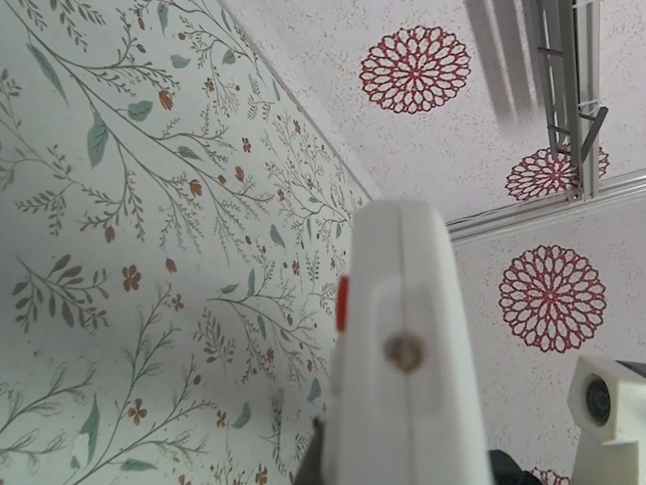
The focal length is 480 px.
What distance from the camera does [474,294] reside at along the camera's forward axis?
1.013m

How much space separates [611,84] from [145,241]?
27.87 inches

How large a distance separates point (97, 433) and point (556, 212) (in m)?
0.917

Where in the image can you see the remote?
(403,375)

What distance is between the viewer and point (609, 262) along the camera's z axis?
896 millimetres

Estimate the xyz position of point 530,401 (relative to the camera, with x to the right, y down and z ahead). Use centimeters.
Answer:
(39.2, 27.7, 89.0)

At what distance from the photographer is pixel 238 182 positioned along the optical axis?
1.633ft

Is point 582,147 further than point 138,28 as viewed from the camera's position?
Yes

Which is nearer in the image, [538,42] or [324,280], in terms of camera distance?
[538,42]

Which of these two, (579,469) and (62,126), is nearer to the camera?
(579,469)

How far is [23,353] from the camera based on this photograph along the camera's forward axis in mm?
285

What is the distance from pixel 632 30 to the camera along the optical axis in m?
0.596

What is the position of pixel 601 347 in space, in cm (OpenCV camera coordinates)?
(52.4, 18.6, 85.8)

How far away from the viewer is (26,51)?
314mm

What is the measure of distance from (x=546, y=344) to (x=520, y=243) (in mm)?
206

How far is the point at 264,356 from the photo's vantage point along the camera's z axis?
481mm

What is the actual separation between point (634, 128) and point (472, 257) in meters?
0.417

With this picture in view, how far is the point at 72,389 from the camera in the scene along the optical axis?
12.09 inches
